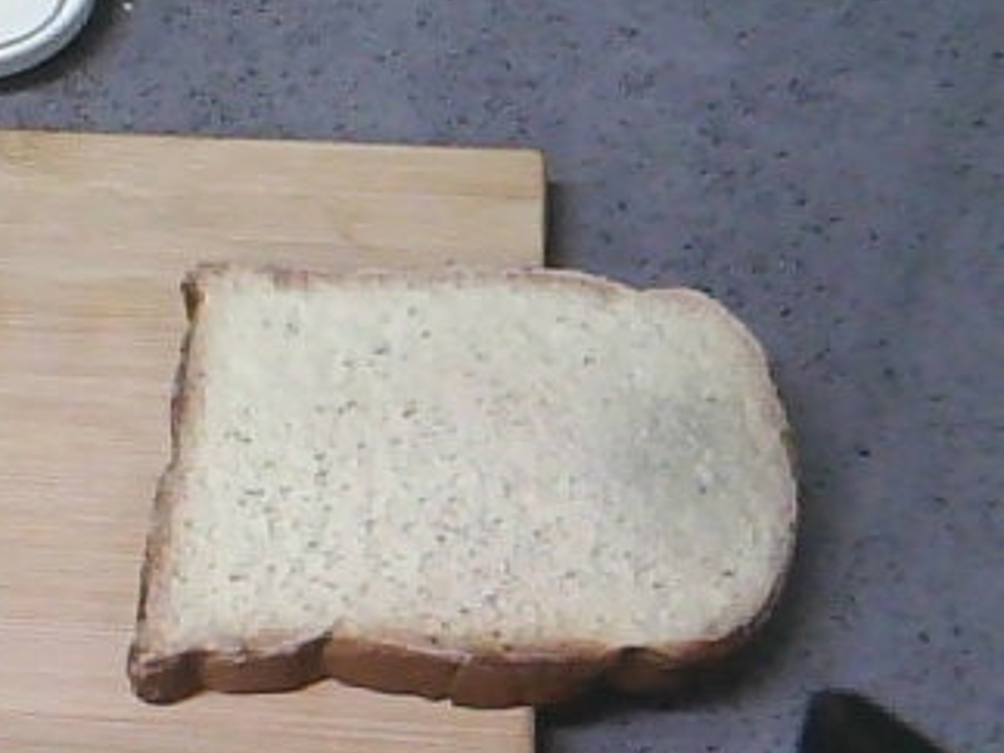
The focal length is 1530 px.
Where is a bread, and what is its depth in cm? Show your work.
Pixel: (470, 486)
Edges: (158, 483), (792, 489)
Size in pixels = sqrt((792 - 158)^2 + (489 - 483)^2) = 634 px
Physical size ≈ 13.8 cm
Distance from the camera = focal length * physical size / size in pixels = 1530 * 13.8 / 634 = 33.3 cm
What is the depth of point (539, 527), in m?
0.33
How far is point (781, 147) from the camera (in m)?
0.43
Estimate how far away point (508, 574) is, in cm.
32.2
